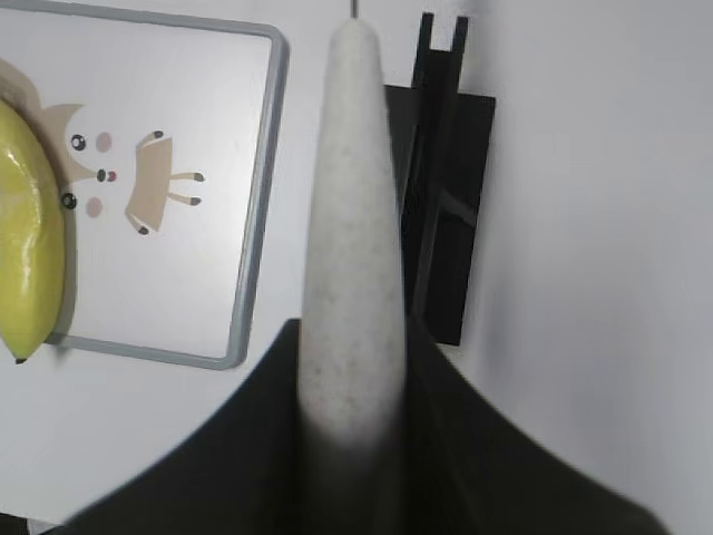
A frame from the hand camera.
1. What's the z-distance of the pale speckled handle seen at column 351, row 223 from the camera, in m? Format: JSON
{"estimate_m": 0.095}
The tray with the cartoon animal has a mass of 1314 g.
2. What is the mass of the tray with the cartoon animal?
The tray has a mass of 1314 g.
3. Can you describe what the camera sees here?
A long, pale grey object that tapers toward the top is in the middle of the view, with dark gripper parts around its lower end. Behind it on a white surface are a white tray with a grey rim and a cartoon animal, and a black item with two prongs. A yellow banana-like object lies at the left edge.
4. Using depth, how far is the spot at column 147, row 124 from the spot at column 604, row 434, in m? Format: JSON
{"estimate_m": 0.340}
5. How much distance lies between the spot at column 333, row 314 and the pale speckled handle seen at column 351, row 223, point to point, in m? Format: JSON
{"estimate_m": 0.016}
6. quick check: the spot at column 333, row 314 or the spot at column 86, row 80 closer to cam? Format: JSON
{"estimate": "spot at column 333, row 314"}
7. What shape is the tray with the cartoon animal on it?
Rectangular with rounded corners
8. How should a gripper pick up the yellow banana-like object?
Gently, across its middle
